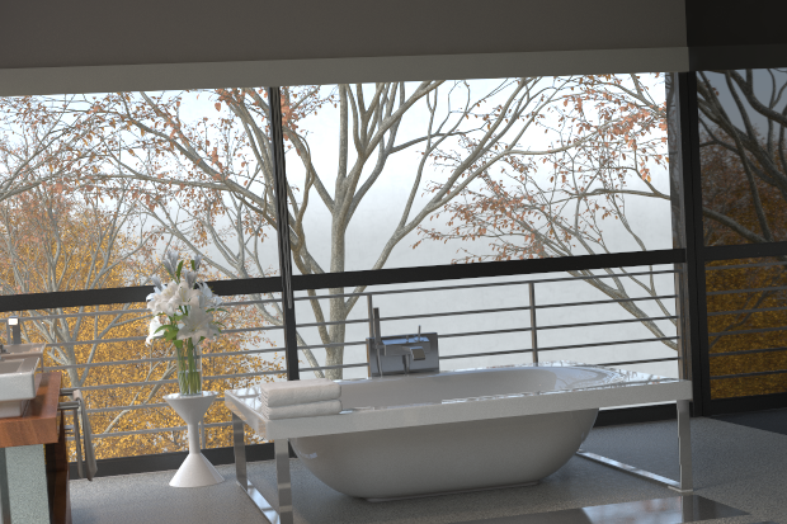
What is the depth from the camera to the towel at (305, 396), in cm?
485.9
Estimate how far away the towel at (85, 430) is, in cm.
464.6
